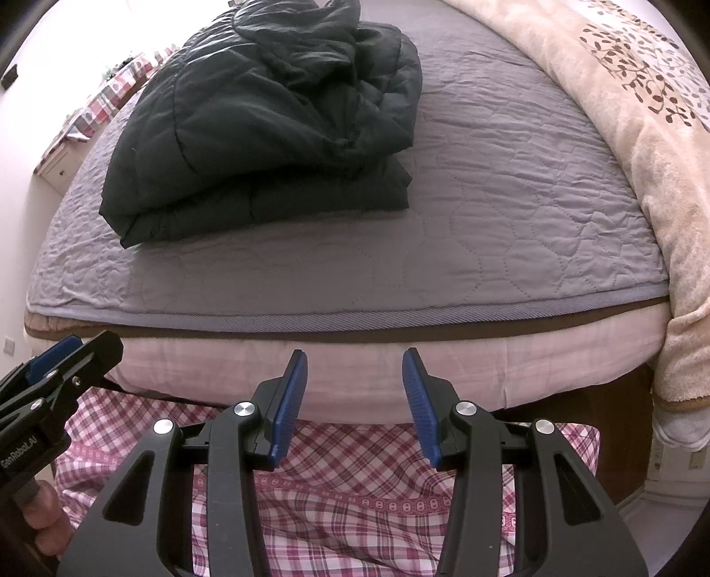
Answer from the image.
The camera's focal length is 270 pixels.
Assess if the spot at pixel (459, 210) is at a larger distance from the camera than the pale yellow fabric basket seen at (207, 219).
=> not found
distance the spot at pixel (274, 64) and the spot at pixel (315, 473)
=> 32.1 cm
The spot at pixel (300, 333) from the spot at pixel (236, 225), distance?
=> 10.0 cm
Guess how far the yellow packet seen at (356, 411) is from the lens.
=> not in this picture
